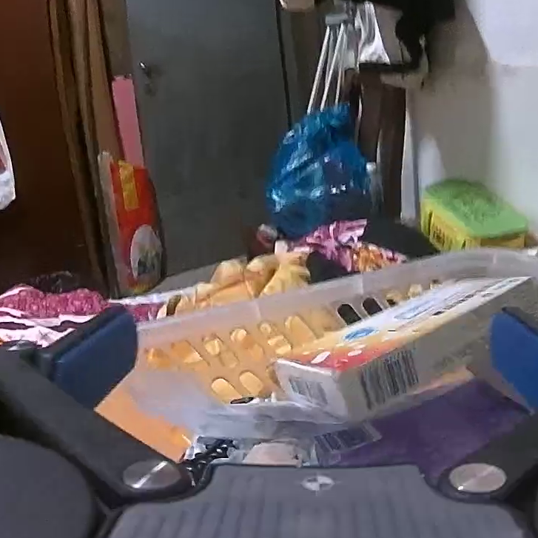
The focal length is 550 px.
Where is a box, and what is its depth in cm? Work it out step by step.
Location: (462, 214)
Endpoints: (421, 216), (519, 212)
Size in pixels = √((519 − 421)² + (216 − 212)²) = 98 px
Real size ≈ 23.6 cm
Depth = focal length × real size / size in pixels = 550 × 23.6 / 98 = 132.4 cm
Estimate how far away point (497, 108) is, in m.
1.264
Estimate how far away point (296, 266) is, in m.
1.206
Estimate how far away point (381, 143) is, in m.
1.706
